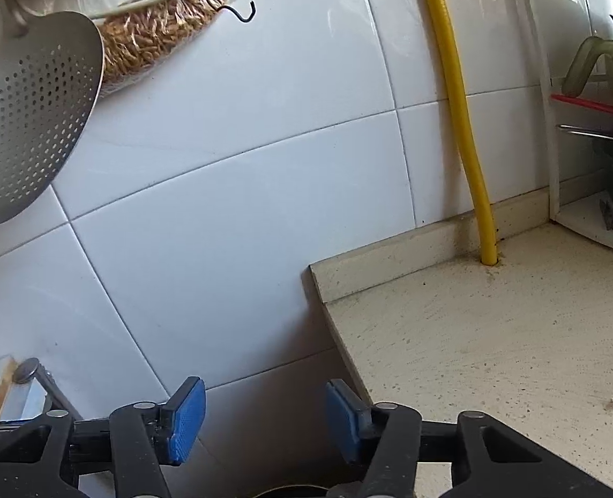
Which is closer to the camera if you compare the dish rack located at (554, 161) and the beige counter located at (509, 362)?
That would be the beige counter.
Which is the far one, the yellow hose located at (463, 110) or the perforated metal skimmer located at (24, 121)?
The yellow hose, I'd say.
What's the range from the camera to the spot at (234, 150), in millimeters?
About 344 millimeters from the camera.
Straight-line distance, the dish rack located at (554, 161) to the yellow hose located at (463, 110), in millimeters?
~149 millimeters
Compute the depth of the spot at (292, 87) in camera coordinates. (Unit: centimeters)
Maybe 33.3 centimeters.
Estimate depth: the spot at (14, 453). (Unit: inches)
Approximately 2.3 inches.
